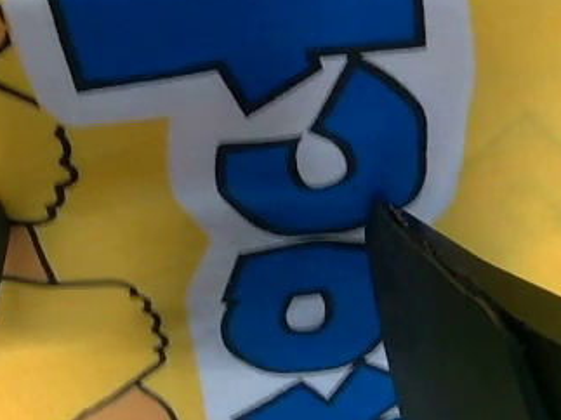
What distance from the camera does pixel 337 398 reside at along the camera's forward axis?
0.636 ft

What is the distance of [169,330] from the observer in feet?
0.557

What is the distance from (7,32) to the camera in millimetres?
117

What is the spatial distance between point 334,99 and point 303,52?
0.012m

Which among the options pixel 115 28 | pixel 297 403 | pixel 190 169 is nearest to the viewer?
pixel 115 28

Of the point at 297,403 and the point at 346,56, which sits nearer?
the point at 346,56

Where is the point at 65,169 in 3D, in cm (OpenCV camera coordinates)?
(-4.4, -0.8, 13.7)

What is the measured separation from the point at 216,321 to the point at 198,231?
0.029 metres

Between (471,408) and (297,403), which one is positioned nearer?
(471,408)

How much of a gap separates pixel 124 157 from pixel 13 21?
35mm

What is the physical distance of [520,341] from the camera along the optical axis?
0.273 ft

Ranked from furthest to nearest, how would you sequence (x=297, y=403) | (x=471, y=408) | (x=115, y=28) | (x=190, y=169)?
1. (x=297, y=403)
2. (x=190, y=169)
3. (x=115, y=28)
4. (x=471, y=408)

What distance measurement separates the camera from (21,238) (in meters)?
0.146

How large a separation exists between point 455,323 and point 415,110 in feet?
0.169

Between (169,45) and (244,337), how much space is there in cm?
8.2

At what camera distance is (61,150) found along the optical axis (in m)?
0.134

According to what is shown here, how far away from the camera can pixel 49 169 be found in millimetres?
136

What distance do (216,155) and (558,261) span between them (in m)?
0.088

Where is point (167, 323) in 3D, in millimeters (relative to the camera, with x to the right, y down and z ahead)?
(-28, 28, 168)

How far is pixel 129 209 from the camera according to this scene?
145 mm

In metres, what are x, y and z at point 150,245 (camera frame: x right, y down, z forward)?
(-0.029, 0.008, 0.152)

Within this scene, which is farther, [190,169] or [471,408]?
[190,169]

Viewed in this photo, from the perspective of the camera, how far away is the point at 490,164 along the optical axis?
0.491 ft
